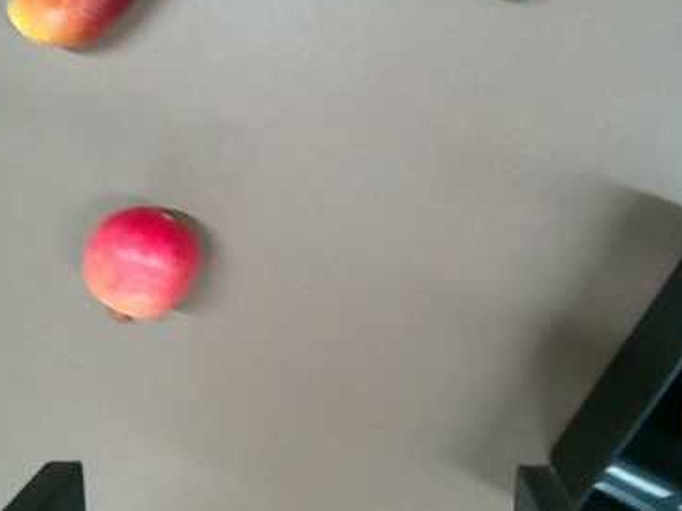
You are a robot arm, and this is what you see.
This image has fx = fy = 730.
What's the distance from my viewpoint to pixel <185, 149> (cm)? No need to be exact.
Pixel <185, 149> sits about 54 centimetres away.
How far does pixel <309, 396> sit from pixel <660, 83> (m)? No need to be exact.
Best guess: 0.34 metres.
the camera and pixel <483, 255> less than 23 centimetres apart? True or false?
false
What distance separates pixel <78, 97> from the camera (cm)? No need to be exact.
I'd say 54 centimetres.
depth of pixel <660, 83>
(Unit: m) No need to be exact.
Pixel <660, 83> sits about 0.49 metres away.
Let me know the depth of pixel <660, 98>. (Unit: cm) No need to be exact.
49 centimetres from the camera.
